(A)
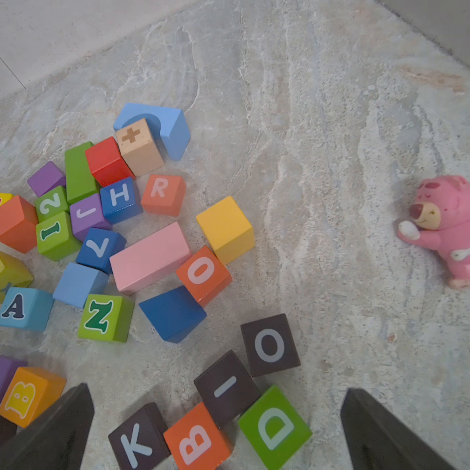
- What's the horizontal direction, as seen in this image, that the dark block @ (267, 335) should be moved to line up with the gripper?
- Left.
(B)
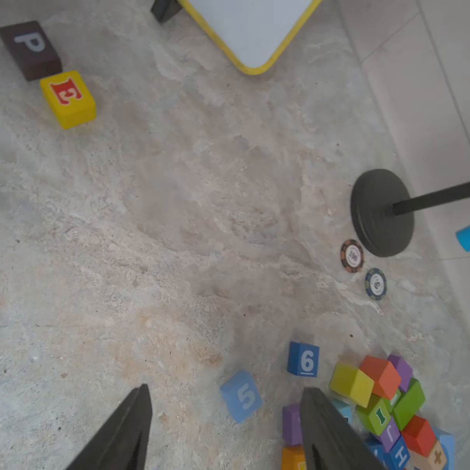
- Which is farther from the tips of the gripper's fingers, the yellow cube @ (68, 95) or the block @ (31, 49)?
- The block.
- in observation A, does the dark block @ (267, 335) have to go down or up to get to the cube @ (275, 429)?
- Down.
